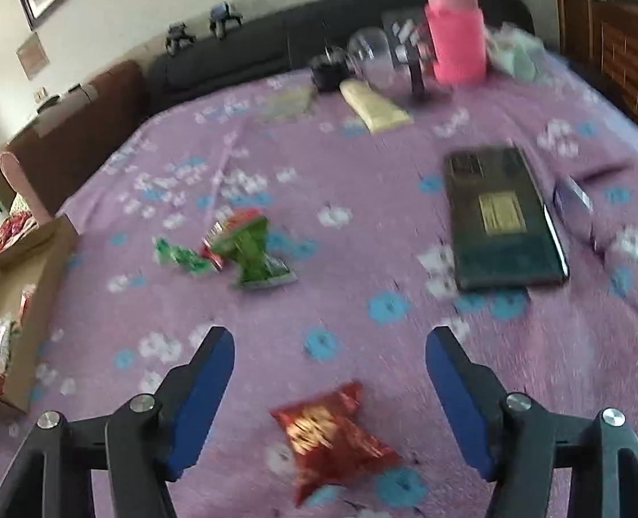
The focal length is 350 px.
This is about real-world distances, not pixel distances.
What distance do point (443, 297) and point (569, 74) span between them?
425 millimetres

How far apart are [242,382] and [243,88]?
643mm

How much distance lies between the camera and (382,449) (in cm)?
14.7

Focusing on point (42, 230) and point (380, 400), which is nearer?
point (380, 400)

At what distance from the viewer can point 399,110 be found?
0.376m

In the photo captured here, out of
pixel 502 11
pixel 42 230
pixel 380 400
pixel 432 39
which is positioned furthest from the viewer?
pixel 502 11

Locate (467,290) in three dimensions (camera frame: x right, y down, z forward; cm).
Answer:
(9.2, 2.0, 20.1)

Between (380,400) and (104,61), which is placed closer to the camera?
(380,400)

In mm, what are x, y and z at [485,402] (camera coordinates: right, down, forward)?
(44, 39, 80)

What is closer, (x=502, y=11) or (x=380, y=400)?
(x=380, y=400)

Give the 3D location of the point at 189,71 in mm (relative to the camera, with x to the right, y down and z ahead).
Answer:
(-625, -881, 1407)

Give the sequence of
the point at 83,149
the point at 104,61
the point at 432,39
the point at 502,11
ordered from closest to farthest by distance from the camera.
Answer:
the point at 432,39
the point at 502,11
the point at 83,149
the point at 104,61

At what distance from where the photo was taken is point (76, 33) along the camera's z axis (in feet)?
4.797

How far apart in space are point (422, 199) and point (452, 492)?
0.217 metres

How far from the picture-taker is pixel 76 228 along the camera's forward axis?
0.443 meters

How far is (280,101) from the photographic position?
1.738 feet

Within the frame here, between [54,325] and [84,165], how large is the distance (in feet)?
4.545

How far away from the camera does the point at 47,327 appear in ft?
0.994

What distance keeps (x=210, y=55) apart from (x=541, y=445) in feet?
5.631

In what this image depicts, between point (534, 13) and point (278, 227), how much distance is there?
5.947 feet

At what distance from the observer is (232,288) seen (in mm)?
268

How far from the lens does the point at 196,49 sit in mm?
1372

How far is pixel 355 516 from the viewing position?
133mm
